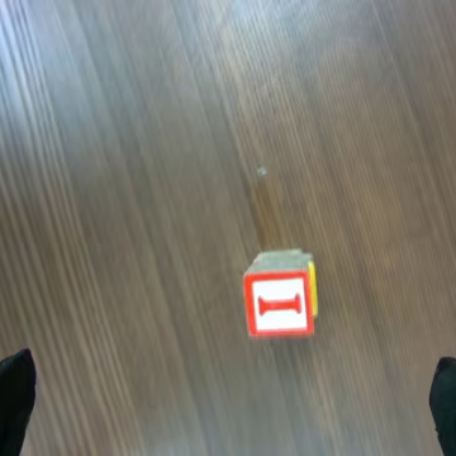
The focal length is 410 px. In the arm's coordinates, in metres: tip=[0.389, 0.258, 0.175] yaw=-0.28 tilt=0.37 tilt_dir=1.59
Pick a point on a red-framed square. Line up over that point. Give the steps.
Red-framed square: pixel (264, 276)
Where the gripper would land: (257, 290)
Offset right in the picture ≈ 0.003 m
Offset up in the picture ≈ 0.006 m
Picture right, in the arm's axes = (cos(yaw), sin(yaw)) = (cos(-0.28), sin(-0.28)) = (0.961, -0.276)
Picture up, in the arm's axes = (-sin(yaw), cos(yaw)) = (0.276, 0.961)
Move = offset right × picture right + offset up × picture up = 0.003 × (0.961, -0.276) + 0.006 × (0.276, 0.961) = (0.005, 0.005) m
New position = tip + move = (0.389, 0.258) + (0.005, 0.005) = (0.394, 0.263) m
Length of the move = √(0.005² + 0.005²) = 0.007 m
Already lined up (within 0.02 m)? 0.007 < 0.02, so yes
